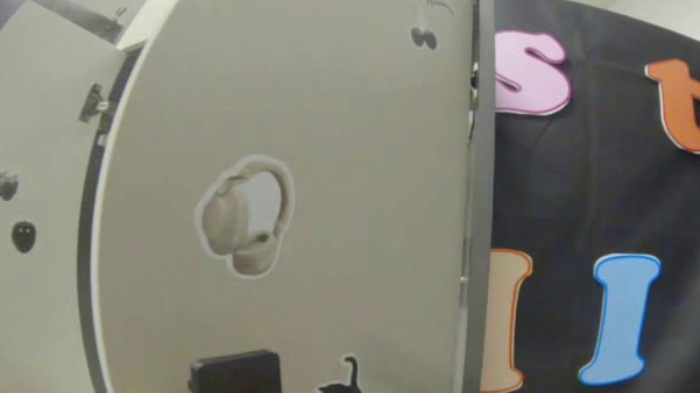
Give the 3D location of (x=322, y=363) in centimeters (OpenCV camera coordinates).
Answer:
(-1.7, 8.9, 16.3)

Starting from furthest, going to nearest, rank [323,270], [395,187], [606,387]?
1. [606,387]
2. [395,187]
3. [323,270]

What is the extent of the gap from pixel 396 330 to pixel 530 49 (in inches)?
28.54

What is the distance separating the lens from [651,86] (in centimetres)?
60.2

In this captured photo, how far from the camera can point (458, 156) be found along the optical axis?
29.9cm

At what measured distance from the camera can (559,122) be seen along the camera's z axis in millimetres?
629

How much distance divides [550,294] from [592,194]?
0.769 feet

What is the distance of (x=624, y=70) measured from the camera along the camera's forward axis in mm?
623

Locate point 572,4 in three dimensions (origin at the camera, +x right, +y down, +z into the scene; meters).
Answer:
(0.484, -0.571, 0.686)

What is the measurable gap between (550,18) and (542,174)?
1.473ft

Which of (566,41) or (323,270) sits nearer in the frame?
(323,270)

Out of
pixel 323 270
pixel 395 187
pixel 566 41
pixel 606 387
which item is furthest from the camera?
pixel 566 41

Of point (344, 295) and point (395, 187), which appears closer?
point (344, 295)

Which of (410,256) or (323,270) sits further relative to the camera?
(410,256)

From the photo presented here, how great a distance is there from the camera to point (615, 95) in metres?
0.616

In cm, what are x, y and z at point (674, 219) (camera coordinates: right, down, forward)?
(64.9, 2.3, 54.6)

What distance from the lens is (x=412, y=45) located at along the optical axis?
25.5 cm

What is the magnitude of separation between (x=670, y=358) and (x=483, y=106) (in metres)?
0.745

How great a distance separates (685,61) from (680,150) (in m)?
0.309

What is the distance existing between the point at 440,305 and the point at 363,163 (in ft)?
0.455

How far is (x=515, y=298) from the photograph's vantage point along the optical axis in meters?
0.594

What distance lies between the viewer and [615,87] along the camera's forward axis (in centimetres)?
62.0

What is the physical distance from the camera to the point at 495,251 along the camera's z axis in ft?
2.005
